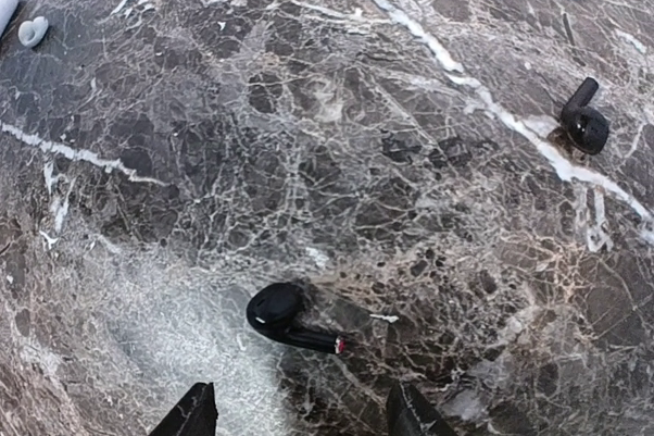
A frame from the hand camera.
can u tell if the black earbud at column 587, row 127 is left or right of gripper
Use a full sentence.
Relative to the gripper, the black earbud at column 587, row 127 is on the right.
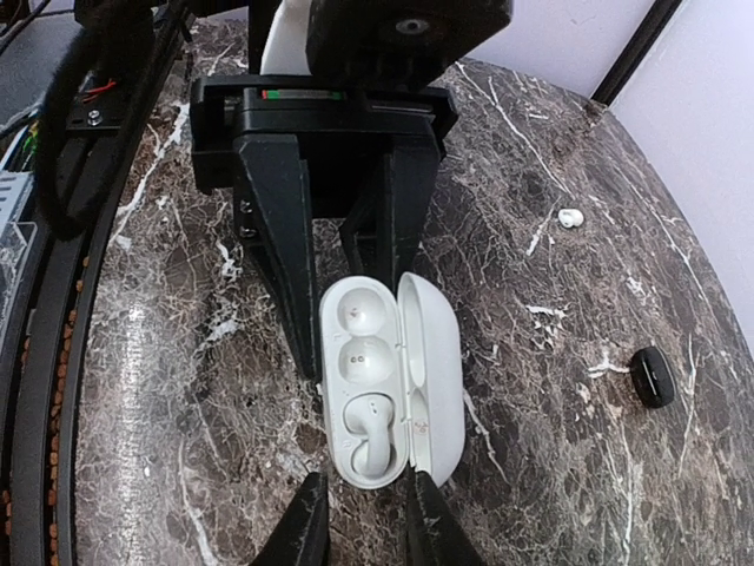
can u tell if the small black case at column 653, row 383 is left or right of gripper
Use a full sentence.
Relative to the gripper, the small black case at column 653, row 383 is on the right.
